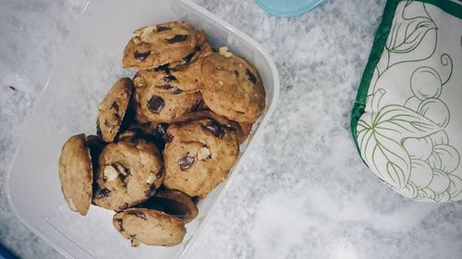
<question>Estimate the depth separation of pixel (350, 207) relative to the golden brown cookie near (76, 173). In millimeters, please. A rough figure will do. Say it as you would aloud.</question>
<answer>seventy-eight millimetres</answer>
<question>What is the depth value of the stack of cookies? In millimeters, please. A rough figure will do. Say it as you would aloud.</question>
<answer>five hundred thirty-nine millimetres</answer>
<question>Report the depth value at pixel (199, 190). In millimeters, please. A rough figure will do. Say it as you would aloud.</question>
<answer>five hundred twenty-four millimetres</answer>
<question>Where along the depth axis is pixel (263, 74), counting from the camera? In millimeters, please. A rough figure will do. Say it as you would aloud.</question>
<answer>five hundred thirty-eight millimetres</answer>
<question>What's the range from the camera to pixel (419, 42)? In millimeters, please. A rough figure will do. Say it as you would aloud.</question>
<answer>five hundred thirty-seven millimetres</answer>
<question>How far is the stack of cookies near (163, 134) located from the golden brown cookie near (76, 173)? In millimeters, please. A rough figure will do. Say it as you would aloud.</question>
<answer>seventy-four millimetres</answer>
